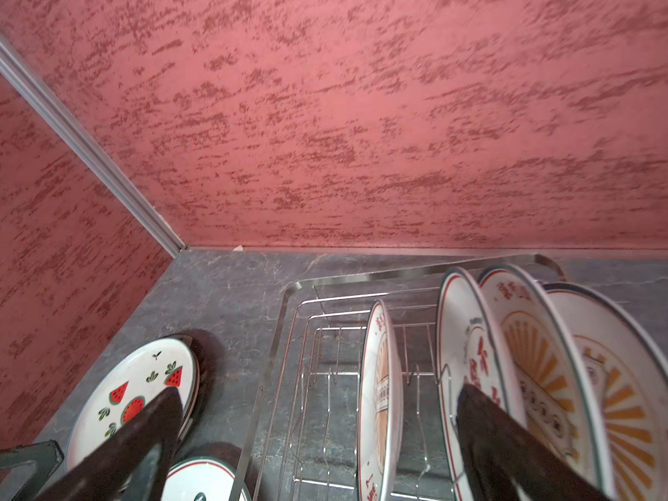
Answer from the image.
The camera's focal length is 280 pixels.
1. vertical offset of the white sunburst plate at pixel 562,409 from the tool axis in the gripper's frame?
You'd move 0.080 m down.
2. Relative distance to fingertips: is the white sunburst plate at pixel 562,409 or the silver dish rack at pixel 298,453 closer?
Should be the white sunburst plate.
